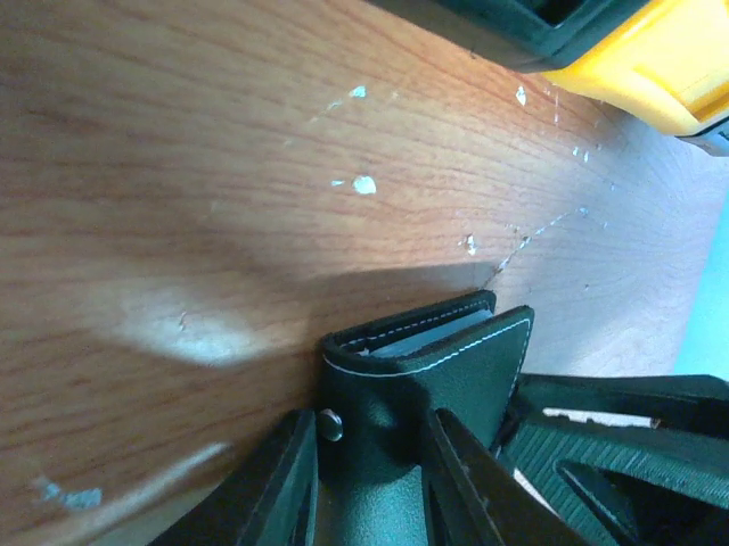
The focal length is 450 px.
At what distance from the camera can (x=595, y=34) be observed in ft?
0.220

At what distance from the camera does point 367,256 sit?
3.89 inches

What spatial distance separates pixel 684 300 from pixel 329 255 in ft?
1.736

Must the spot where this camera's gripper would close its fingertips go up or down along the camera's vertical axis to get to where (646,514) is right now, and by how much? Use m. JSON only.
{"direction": "down", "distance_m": 0.042}

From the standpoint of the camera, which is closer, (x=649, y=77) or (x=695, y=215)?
(x=649, y=77)

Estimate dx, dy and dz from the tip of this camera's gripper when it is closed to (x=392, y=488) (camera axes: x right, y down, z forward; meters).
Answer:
(0.006, 0.012, 0.002)

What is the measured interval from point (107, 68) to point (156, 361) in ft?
0.138

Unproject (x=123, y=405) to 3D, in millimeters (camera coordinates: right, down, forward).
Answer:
(-36, 20, 67)

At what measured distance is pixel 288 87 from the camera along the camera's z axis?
2.95 inches

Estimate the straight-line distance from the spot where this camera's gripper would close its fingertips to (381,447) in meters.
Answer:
0.005

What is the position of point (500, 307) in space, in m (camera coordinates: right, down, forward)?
(0.048, 0.012, 0.154)

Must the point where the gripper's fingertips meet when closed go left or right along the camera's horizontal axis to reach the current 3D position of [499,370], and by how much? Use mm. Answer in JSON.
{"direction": "right", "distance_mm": 38}

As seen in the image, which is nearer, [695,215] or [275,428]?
[275,428]

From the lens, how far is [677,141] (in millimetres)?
282

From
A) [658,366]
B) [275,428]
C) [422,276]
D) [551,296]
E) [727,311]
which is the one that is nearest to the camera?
[275,428]

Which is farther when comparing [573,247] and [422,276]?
[573,247]

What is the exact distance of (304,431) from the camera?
84mm

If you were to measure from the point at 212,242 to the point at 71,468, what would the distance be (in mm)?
39

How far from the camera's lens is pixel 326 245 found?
0.090 meters

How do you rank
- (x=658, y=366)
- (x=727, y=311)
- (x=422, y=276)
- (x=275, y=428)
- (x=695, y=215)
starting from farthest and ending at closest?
1. (x=727, y=311)
2. (x=658, y=366)
3. (x=695, y=215)
4. (x=422, y=276)
5. (x=275, y=428)

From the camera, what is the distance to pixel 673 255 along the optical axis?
369 millimetres

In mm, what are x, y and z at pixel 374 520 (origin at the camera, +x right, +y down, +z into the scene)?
(3, 54, 96)

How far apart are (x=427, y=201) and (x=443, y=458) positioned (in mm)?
61

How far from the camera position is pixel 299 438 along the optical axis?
0.081m

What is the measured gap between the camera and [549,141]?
151 mm

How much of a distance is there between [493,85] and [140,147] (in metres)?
0.094
